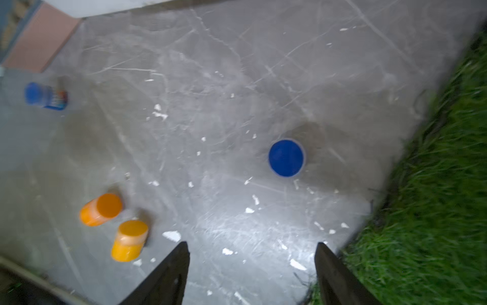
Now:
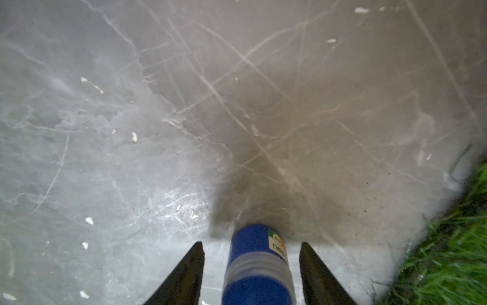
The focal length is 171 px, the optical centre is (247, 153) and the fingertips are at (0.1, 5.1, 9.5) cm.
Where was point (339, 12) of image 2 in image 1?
[332, 31]
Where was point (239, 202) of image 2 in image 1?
[279, 128]
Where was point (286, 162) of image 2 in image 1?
[306, 105]
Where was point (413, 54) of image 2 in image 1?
[375, 44]
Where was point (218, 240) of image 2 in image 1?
[266, 152]
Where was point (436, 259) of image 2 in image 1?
[412, 164]
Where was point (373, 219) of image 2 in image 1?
[364, 141]
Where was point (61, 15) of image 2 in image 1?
[213, 48]
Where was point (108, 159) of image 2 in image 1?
[219, 107]
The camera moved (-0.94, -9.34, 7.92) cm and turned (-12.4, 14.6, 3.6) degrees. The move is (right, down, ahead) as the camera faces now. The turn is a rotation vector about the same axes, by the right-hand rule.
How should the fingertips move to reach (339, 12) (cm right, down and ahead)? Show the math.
In image 1: (332, 31)
Lens distortion: small
With the camera's turn undone = (332, 31) rotated by (12.4, -14.6, -3.6) degrees = (284, -25)
Disparity in x = 284 - 339 = -55 px
Pixels from centre = 284 - 247 = 37 px
Depth = (focal length * move right - pixels from centre * move ahead) / disparity = (171 * (-0.94) - 37 * 7.92) / (-55) = (-160.74 - 293.04) / (-55) = -453.78 / (-55) = 8.3 cm
Right of the camera ~ 4.4 cm
Down from the camera ~ -6.3 cm
From the fingertips = (right, down, depth) - fingertips = (4.4, -6.3, 8.3) - (0.1, 5.1, 9.5) = (4.3, -11.4, -1.2) cm
Between the fingers? no
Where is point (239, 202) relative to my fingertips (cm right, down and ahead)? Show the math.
In image 1: (279, 128)
Lens distortion: small
With the camera's turn undone = (279, 128) rotated by (12.4, -14.6, -3.6) degrees = (233, 88)
Disparity in y = 88 - 202 = -114 px
Pixels from centre = 88 - 153 = -65 px
Depth = (focal length * move down - pixels from centre * move ahead) / disparity = (171 * (-9.34) - (-65) * 7.92) / (-114) = (-1597.14 - (-514.8)) / (-114) = -1082.34 / (-114) = 9.5 cm
Right of the camera = (x - centre x) * depth / focal length = (239 - 247) * 9.5 / 171 = -0.4 cm
Down from the camera = (y - centre y) * depth / focal length = (202 - 153) * 9.5 / 171 = 2.7 cm
From the fingertips = (right, down, depth) - fingertips = (-0.4, 2.7, 9.5) - (0.1, 5.1, 9.5) = (-0.5, -2.4, 0.0) cm
Between the fingers? no
